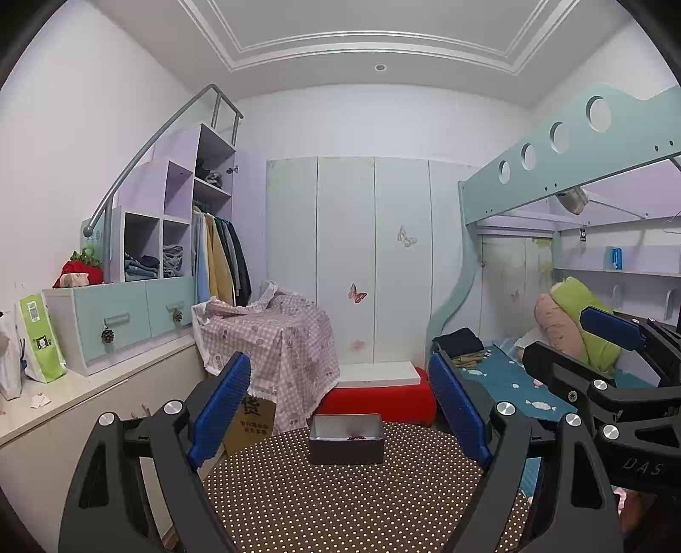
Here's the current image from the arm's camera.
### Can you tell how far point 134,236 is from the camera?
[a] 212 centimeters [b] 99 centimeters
b

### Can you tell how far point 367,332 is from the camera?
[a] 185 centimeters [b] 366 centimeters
a

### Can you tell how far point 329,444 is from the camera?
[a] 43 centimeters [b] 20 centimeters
a

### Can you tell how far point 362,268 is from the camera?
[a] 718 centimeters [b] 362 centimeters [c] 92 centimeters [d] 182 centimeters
d

